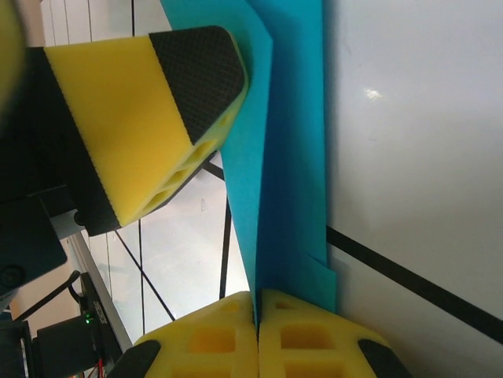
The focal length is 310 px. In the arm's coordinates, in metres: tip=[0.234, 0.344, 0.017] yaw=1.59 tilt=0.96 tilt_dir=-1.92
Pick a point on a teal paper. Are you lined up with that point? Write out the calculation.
Teal paper: pixel (273, 153)
Spot straight below the gripper: (275, 299)
Gap right in the picture ≈ 0.005 m
Gap up in the picture ≈ 0.046 m
Picture right, in the arm's axes = (cos(yaw), sin(yaw)) = (cos(1.59), sin(1.59)) = (-0.019, 1.000)
Picture up, in the arm's axes = (-sin(yaw), cos(yaw)) = (-1.000, -0.019)
Move = gap right · picture right + gap up · picture up = 0.005 · (-0.019, 1.000) + 0.046 · (-1.000, -0.019) = (-0.046, 0.004) m
New position = tip + move = (0.234, 0.344) + (-0.046, 0.004) = (0.188, 0.348) m
Distance to move = √((-0.046)² + 0.004²) = 0.046 m
Lined up (within 0.02 m)? 0.046 ≥ 0.02, so no
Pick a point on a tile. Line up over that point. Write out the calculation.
Tile: pixel (182, 235)
Spot straight below the gripper: (275, 299)
Gap right in the picture ≈ -0.067 m
Gap up in the picture ≈ 0.005 m
Picture right, in the arm's axes = (cos(yaw), sin(yaw)) = (cos(1.59), sin(1.59)) = (-0.019, 1.000)
Picture up, in the arm's axes = (-sin(yaw), cos(yaw)) = (-1.000, -0.019)
Move = gap right · picture right + gap up · picture up = -0.067 · (-0.019, 1.000) + 0.005 · (-1.000, -0.019) = (-0.004, -0.067) m
New position = tip + move = (0.234, 0.344) + (-0.004, -0.067) = (0.230, 0.277) m
Distance to move = √((-0.004)² + (-0.067)²) = 0.067 m
Lined up before moving (within 0.02 m)? 0.067 ≥ 0.02, so no
